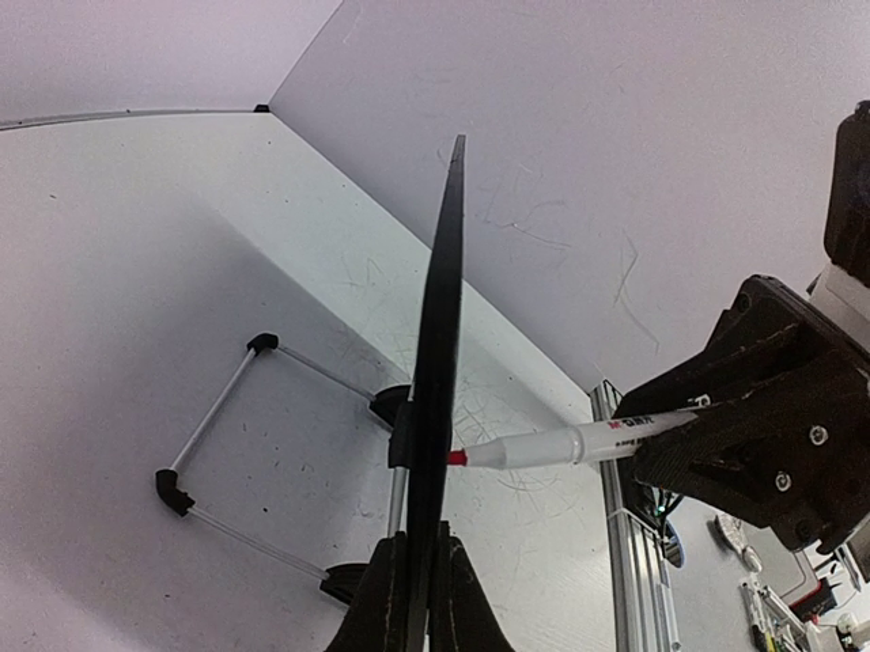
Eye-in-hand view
delta to the white marker seen at 602,440 (gripper frame):
right: 1.7 inches, then up: 0.5 inches, then forward: 0.8 inches
